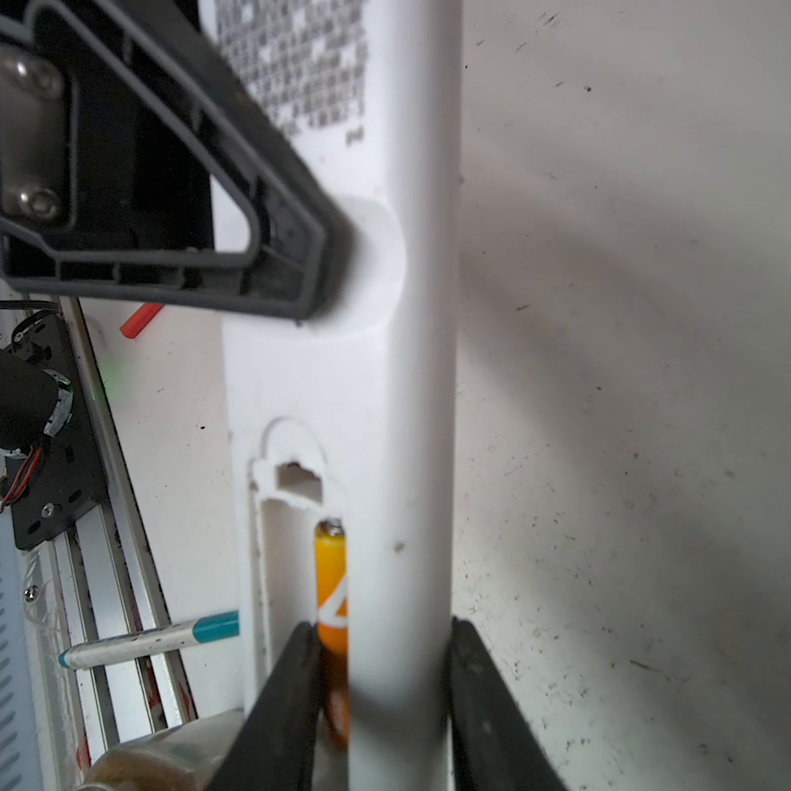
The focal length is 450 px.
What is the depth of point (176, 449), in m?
0.321
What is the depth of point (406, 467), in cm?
7.2
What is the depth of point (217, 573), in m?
0.274
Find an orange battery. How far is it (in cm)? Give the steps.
Location: (331, 553)
Edges: (328, 520), (337, 745)
Size in pixels = sqrt((337 - 328)^2 + (745 - 520)^2) = 225 px
Real size: about 4.2 cm
Depth = focal length * real size / size in pixels = 450 * 4.2 / 225 = 8.4 cm
